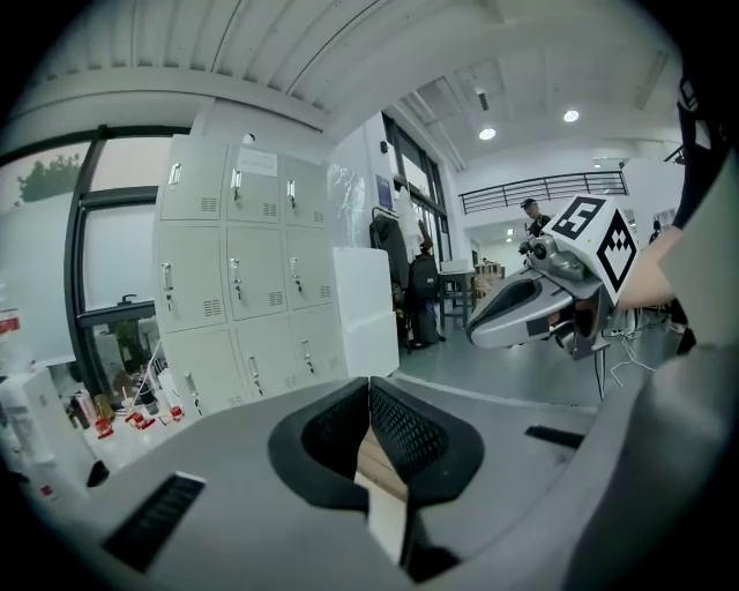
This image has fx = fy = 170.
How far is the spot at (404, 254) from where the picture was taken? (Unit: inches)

About 64.2 inches

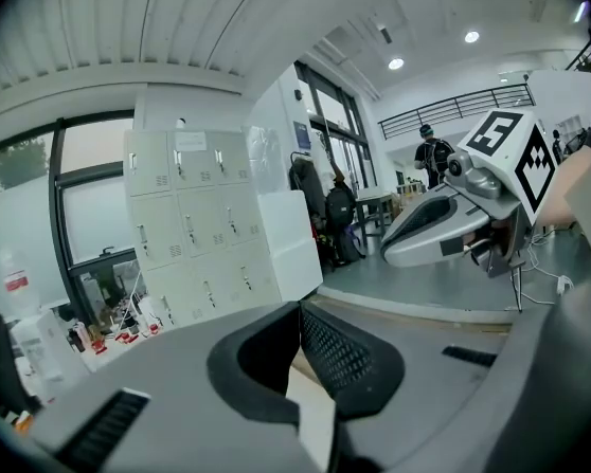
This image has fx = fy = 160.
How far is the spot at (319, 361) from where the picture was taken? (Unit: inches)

About 3.5 inches

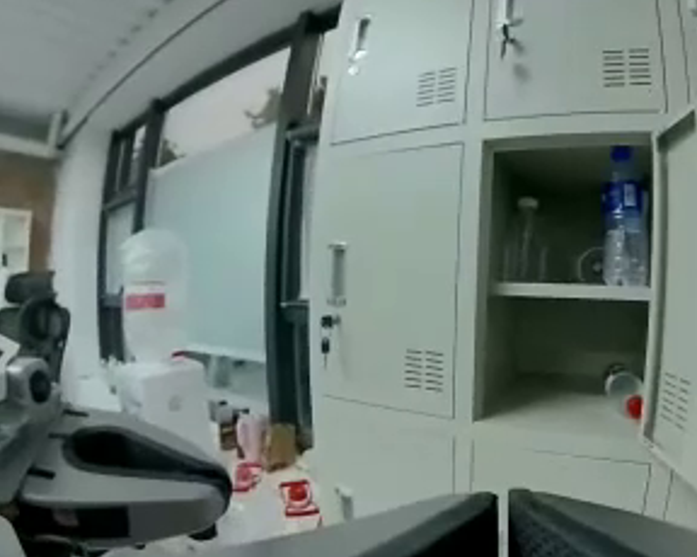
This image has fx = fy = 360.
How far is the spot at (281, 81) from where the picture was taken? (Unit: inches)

About 83.2 inches

